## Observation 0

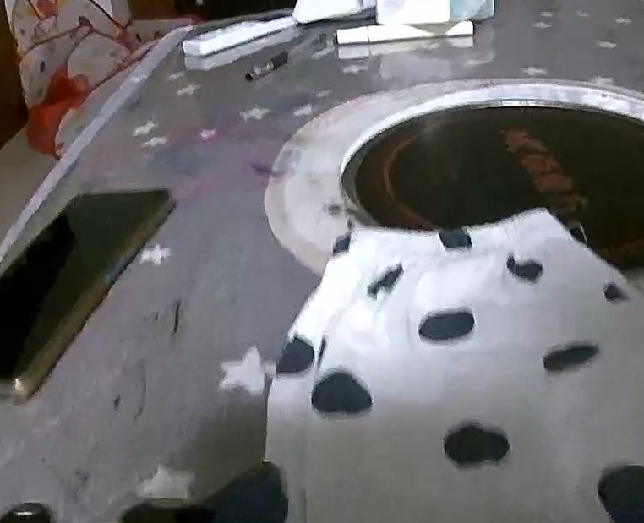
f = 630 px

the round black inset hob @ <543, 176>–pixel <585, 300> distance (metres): 0.142
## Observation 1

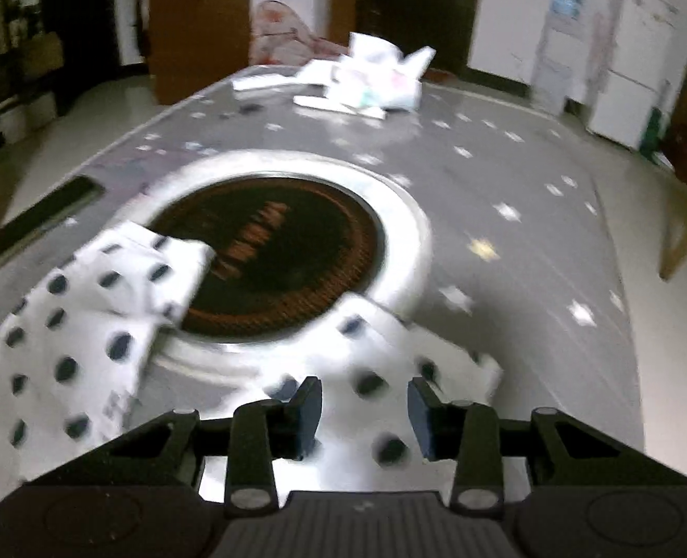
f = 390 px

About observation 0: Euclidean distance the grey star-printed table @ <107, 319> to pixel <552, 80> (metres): 0.396
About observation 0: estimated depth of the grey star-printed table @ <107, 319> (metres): 0.287
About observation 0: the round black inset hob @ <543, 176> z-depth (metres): 0.353
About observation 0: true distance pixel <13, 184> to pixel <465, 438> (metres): 2.578
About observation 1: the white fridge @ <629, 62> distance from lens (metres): 2.058
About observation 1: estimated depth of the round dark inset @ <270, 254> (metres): 0.326
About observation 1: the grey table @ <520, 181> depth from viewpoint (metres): 0.439
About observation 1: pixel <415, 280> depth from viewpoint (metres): 0.305
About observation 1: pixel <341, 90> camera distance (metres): 0.539
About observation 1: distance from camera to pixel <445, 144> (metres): 0.497
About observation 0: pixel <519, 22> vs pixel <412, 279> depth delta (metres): 0.407
